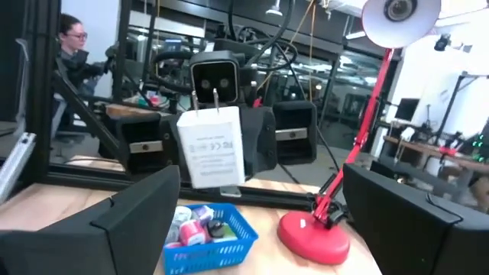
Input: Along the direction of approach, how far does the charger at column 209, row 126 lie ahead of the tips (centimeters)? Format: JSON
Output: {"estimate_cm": 4.2}
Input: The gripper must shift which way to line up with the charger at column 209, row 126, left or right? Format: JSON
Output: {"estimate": "left"}
